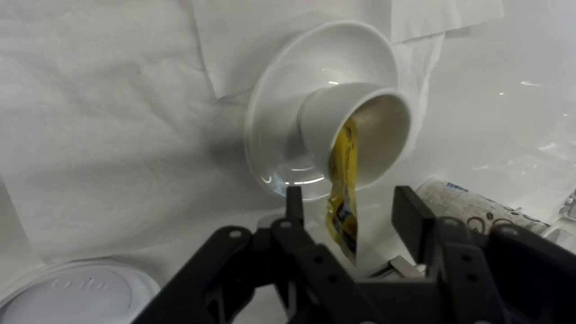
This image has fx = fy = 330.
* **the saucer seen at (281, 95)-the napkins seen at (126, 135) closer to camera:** napkins
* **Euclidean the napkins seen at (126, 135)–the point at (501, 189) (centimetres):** 52.2
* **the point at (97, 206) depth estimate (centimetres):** 17.0
